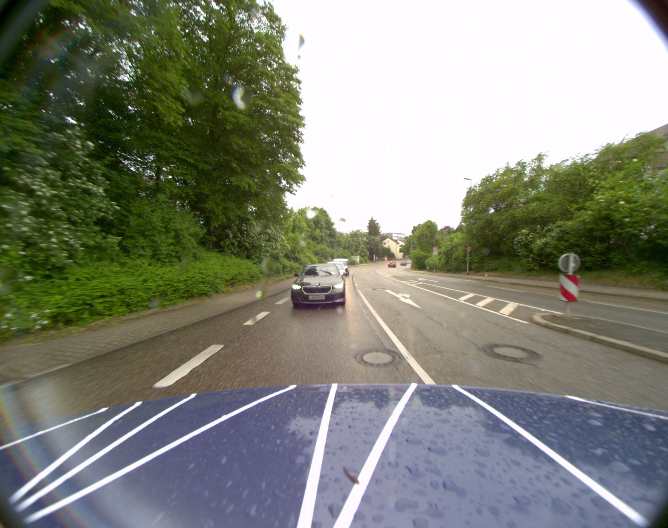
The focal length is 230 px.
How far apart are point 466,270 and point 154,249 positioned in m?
28.1

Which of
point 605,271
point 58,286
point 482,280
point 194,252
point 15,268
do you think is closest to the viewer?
point 15,268

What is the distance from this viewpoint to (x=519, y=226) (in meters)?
18.1

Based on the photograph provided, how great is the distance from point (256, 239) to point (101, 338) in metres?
10.4

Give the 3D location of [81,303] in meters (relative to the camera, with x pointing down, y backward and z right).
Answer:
(0.84, -5.36, -5.79)

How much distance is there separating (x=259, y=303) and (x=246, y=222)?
697 centimetres

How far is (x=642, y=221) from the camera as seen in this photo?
34.8 ft

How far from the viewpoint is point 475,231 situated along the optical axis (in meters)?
21.0

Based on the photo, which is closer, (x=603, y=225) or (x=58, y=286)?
(x=58, y=286)

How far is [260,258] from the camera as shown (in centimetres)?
1496

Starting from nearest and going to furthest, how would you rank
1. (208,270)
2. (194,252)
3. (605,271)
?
(208,270) → (194,252) → (605,271)

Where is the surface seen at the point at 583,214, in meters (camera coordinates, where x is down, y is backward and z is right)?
(-2.94, -13.24, 13.99)

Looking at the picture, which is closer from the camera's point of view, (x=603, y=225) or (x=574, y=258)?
(x=603, y=225)

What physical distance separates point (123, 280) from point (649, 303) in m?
18.6

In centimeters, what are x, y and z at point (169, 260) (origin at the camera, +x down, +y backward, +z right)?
(-24, -852, -601)

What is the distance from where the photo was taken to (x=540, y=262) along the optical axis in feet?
61.7

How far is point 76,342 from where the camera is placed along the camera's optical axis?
4972mm

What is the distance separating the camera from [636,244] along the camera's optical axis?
11.1 metres

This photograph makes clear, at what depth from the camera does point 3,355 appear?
4.24 meters

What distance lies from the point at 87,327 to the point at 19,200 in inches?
120

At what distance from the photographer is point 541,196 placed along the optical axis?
17.3 metres

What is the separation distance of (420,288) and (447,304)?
5.24 meters

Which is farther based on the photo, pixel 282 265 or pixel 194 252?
pixel 282 265
